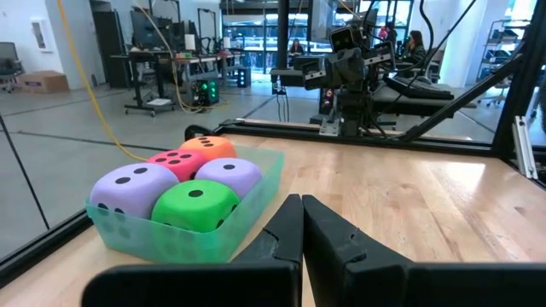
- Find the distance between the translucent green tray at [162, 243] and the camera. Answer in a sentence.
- The camera sees the translucent green tray at [162, 243] at a depth of 30.0 centimetres.
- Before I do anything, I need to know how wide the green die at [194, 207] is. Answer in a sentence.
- From the image, the width of the green die at [194, 207] is estimated at 7.8 centimetres.
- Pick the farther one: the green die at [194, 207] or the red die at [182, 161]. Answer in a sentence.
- Of the green die at [194, 207] and the red die at [182, 161], the more distant from the viewpoint is the red die.
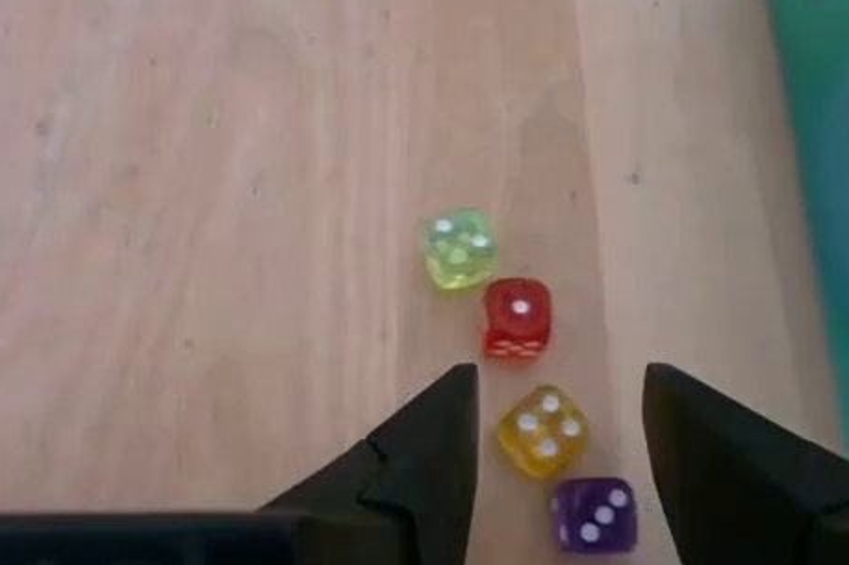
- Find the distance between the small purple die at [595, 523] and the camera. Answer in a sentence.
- The camera sees the small purple die at [595, 523] at a depth of 11.1 centimetres.
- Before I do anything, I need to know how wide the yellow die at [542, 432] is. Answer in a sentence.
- From the image, the width of the yellow die at [542, 432] is estimated at 1.6 centimetres.
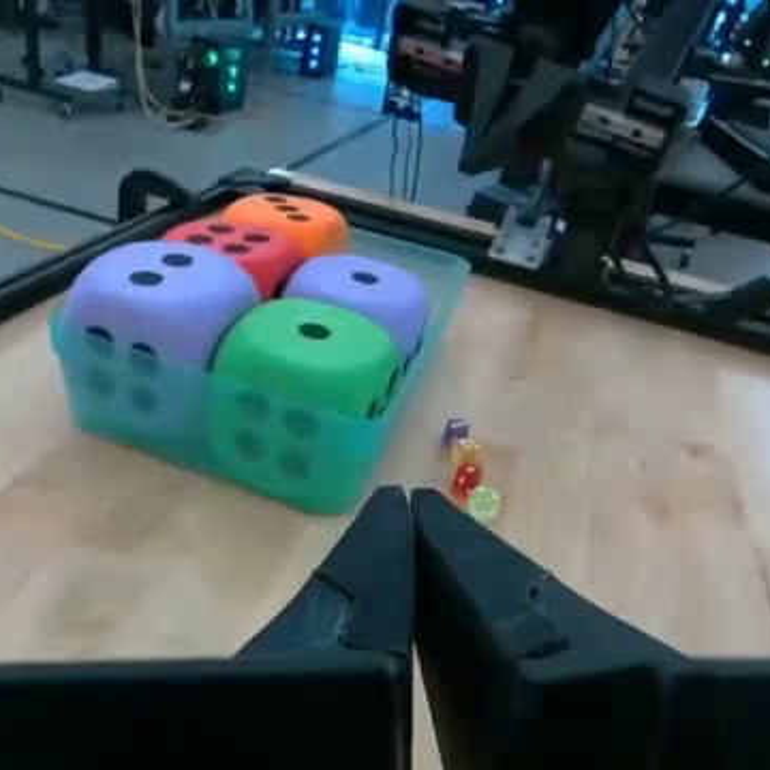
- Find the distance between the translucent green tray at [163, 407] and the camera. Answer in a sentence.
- The camera sees the translucent green tray at [163, 407] at a depth of 34.7 centimetres.
